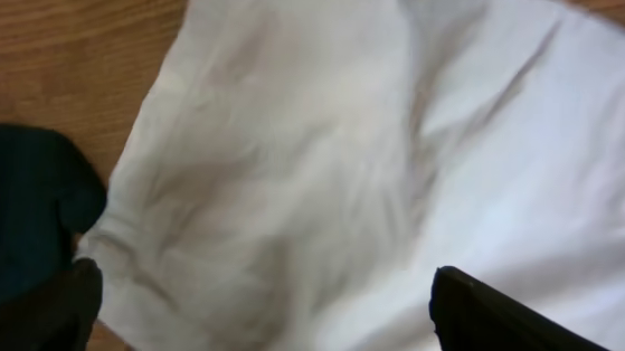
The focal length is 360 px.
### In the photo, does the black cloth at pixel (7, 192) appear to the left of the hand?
Yes

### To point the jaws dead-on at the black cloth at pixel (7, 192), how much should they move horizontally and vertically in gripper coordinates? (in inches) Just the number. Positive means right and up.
-6.6, -2.2

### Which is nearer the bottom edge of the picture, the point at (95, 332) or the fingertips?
The point at (95, 332)

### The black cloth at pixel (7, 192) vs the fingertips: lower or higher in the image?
Higher

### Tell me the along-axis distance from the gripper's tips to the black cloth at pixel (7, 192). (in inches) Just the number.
5.0

